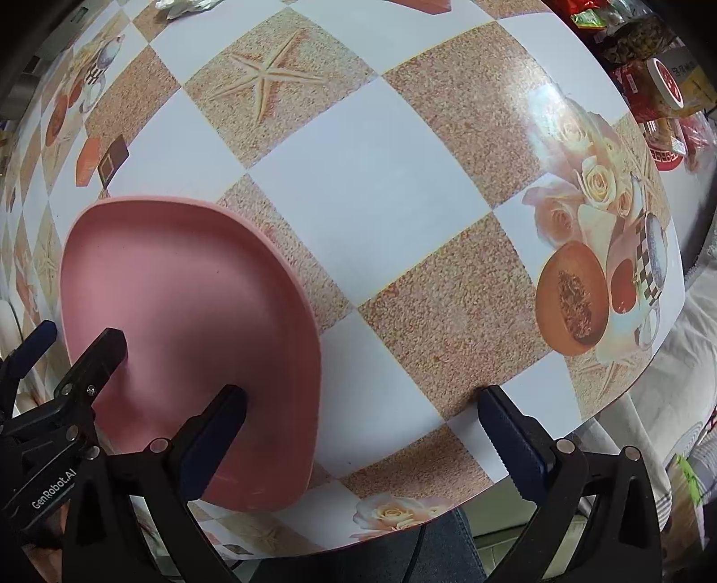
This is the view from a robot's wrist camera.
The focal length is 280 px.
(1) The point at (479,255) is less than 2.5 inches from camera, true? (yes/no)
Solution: No
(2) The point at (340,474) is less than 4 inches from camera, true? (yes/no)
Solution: No
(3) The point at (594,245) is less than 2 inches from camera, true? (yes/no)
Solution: No
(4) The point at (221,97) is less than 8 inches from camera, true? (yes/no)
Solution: Yes
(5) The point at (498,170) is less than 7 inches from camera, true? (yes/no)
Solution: Yes
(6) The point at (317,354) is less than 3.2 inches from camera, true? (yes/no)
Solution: No
